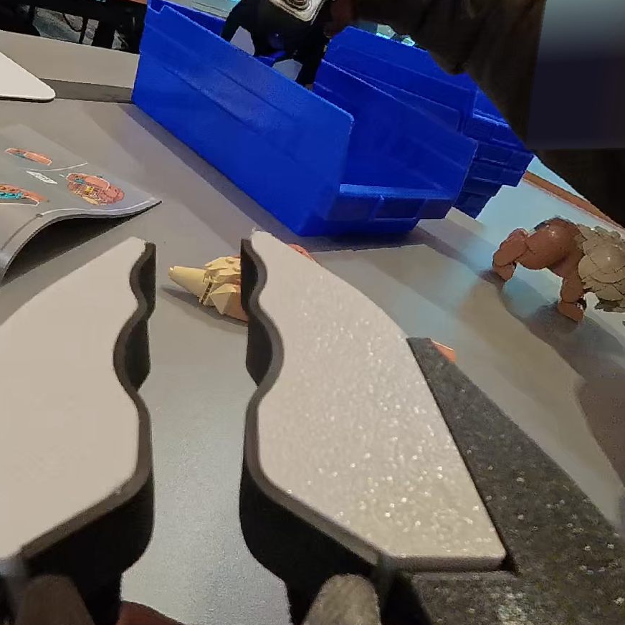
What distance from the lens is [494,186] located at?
91.8 cm

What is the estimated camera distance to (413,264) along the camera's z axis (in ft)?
1.759

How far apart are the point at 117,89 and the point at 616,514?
0.560 m

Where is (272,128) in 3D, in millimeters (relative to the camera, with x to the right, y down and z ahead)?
(-38, -149, 457)

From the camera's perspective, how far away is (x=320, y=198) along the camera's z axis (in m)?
0.442

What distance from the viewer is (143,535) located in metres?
0.076

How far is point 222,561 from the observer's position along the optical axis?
0.641 feet

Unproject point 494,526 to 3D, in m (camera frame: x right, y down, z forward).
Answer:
(0.019, 0.024, 0.073)

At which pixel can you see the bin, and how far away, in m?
(259,117), 0.463 m

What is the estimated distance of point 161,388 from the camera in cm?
24.6

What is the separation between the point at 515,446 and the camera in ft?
0.274

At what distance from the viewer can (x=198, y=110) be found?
0.509 metres
